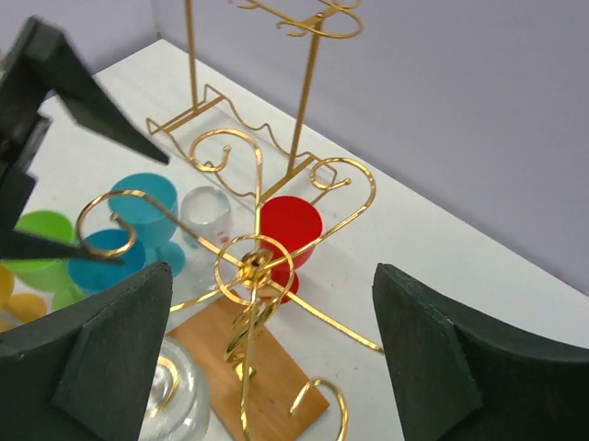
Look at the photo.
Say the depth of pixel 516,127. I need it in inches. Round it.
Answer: Approximately 24 inches.
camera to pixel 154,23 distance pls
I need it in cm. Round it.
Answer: Approximately 94 centimetres.
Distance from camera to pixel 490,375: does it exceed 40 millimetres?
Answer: Yep.
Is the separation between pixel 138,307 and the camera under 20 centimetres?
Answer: Yep.
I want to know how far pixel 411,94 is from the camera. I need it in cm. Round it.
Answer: Approximately 67 centimetres.
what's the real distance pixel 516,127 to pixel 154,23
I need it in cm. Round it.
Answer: Approximately 82 centimetres.
